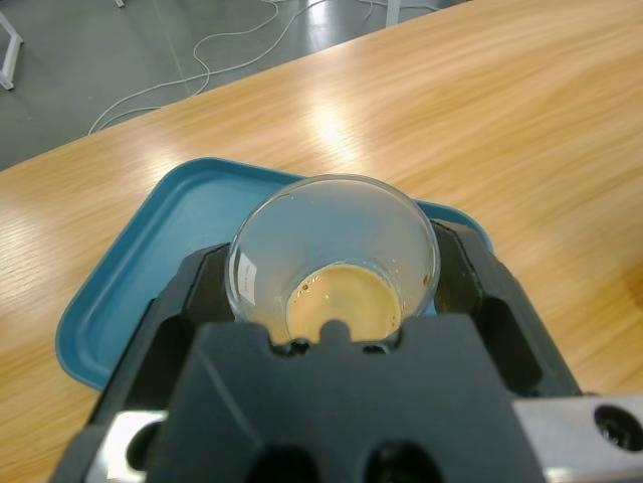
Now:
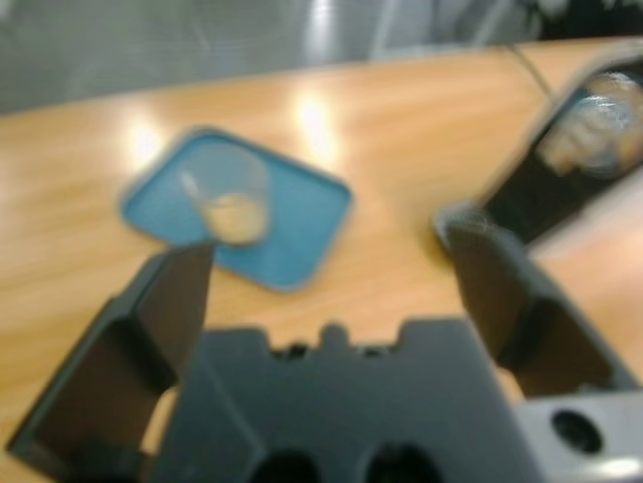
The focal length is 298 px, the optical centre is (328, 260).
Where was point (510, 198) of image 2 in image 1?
out of view
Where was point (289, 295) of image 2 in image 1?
out of view
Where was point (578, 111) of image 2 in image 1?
out of view
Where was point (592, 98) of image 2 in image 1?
out of view
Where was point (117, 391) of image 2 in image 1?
on the gripper
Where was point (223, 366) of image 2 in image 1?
on the gripper
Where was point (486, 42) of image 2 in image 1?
out of view
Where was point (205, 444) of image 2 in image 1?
on the gripper
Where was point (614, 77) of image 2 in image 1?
out of view
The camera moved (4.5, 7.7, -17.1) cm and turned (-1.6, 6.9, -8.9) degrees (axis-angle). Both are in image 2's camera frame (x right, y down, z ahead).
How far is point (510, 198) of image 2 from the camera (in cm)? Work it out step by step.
Same point in image 1: out of view, so can't triangulate
Depth ~ 32.2 cm
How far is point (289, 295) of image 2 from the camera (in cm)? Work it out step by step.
Same point in image 1: out of view, so can't triangulate
Depth ~ 31.2 cm
